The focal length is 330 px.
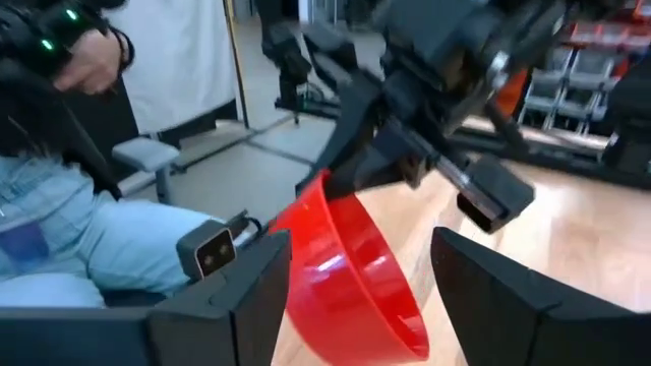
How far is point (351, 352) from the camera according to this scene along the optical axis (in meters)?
0.155

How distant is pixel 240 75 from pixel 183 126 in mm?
581

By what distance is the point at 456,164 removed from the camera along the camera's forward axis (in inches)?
7.53

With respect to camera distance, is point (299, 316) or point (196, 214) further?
point (196, 214)

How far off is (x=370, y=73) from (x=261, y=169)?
6.003 feet

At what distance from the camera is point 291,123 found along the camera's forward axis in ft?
8.701

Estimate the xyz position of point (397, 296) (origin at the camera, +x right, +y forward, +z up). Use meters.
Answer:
(0.047, 0.222, -0.076)

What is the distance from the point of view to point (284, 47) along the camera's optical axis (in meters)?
0.686

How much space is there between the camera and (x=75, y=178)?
64.3cm

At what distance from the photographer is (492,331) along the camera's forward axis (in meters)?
0.073

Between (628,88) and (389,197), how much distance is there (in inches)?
13.65

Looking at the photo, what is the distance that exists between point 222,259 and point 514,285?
0.295 meters

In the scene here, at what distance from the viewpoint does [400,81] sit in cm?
20.0

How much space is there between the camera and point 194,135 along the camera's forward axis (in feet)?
7.435

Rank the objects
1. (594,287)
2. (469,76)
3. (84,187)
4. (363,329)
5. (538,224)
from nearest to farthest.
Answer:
(363,329)
(469,76)
(594,287)
(538,224)
(84,187)

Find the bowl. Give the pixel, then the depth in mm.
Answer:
[350, 269], 145 mm

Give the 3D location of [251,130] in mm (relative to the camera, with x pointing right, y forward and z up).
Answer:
(-578, 2518, 413)

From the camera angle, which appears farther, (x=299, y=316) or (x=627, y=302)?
(x=627, y=302)
